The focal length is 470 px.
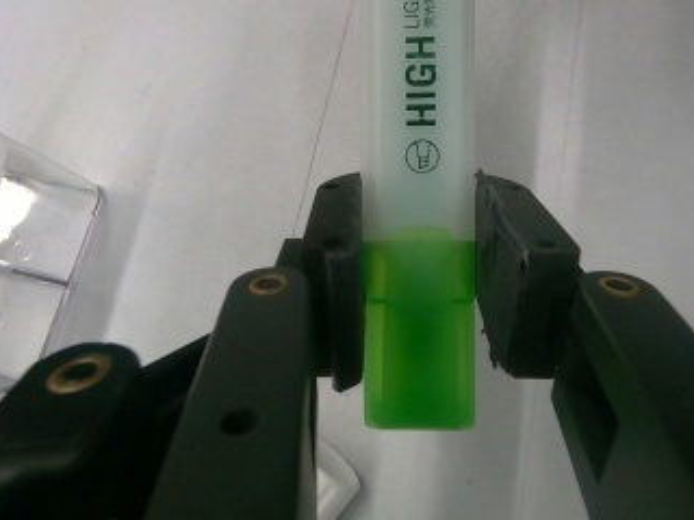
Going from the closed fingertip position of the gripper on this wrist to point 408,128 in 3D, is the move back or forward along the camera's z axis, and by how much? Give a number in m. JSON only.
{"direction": "back", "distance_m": 0.019}

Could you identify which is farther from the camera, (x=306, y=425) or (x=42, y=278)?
(x=42, y=278)

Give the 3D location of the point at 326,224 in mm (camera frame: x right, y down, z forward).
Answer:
(-4, -7, 88)

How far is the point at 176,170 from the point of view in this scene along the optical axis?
200mm

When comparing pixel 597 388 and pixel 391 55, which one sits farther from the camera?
pixel 391 55

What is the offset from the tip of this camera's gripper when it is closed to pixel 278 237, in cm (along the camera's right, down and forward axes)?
(-3.9, -0.4, 7.3)

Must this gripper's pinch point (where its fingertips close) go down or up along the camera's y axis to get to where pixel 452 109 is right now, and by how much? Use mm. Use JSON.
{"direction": "up", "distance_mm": 24}

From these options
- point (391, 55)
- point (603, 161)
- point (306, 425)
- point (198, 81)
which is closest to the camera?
point (306, 425)

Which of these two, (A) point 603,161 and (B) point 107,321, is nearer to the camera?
(A) point 603,161

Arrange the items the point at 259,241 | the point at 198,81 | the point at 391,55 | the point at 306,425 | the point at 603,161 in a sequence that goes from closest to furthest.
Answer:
the point at 306,425, the point at 391,55, the point at 603,161, the point at 259,241, the point at 198,81

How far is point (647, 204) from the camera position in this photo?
148 mm

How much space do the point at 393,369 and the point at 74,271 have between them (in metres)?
0.164

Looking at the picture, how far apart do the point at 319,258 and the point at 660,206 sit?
128 millimetres

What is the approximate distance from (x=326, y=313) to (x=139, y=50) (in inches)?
7.79

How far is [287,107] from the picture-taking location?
0.639 feet

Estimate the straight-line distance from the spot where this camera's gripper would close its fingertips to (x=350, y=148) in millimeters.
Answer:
85

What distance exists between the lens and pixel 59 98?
0.228m

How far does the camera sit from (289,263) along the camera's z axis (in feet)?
0.296

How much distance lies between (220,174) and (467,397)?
142mm

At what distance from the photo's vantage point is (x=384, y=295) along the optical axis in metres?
0.088

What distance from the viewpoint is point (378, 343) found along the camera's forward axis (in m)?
0.088

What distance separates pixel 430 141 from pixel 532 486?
110 mm

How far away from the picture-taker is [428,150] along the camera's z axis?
8.8cm

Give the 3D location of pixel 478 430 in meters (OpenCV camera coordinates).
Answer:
(0.041, 0.053, 0.144)

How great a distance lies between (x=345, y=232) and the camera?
0.084m

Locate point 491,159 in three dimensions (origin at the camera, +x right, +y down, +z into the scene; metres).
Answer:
(0.052, -0.036, 0.166)

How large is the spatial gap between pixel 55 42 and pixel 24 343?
14.6 centimetres
